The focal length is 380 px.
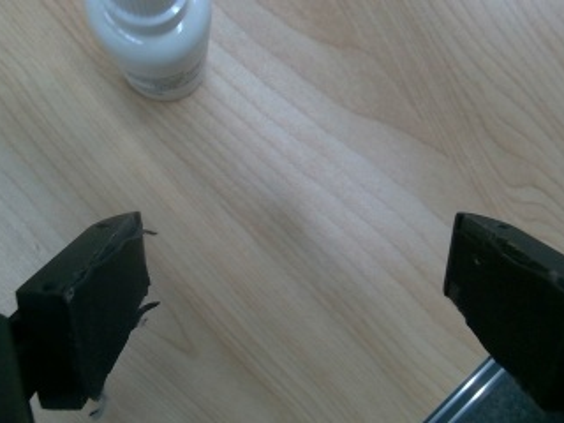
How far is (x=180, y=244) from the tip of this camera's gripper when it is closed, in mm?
52

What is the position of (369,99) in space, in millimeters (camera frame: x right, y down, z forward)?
(35, -45, 155)

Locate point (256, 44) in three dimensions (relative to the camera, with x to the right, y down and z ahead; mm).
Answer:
(-10, -63, 144)

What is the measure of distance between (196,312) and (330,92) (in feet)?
0.330

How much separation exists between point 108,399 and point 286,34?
15.4 cm

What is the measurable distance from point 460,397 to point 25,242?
190 millimetres

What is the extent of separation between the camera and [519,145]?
6.78 inches

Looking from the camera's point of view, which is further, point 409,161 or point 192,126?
point 409,161

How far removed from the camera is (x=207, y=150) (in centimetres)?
14.3

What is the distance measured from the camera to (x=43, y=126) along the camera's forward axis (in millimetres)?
130

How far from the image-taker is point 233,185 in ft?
0.479

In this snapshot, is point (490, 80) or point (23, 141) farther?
point (490, 80)

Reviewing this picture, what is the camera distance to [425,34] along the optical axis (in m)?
0.159

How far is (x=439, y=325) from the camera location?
0.170 metres

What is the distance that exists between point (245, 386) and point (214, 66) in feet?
0.411

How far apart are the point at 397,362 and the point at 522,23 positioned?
0.155 metres

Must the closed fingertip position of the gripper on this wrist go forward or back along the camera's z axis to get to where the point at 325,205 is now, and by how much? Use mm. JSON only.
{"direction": "forward", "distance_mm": 42}

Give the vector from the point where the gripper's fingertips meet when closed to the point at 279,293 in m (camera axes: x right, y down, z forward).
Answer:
(-0.005, 0.026, 0.040)

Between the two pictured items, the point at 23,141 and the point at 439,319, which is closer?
the point at 23,141

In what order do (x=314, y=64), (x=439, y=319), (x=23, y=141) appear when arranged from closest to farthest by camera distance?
(x=23, y=141)
(x=314, y=64)
(x=439, y=319)

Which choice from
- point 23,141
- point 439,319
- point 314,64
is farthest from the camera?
point 439,319

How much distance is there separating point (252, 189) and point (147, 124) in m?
0.046

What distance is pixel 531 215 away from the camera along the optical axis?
6.95 inches

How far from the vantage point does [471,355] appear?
0.175 m

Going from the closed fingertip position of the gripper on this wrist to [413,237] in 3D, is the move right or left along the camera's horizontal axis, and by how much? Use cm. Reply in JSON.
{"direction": "right", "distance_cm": 5.1}

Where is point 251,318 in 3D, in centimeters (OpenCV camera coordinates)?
(-1.2, 4.2, 15.1)

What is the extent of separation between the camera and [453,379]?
0.571 feet
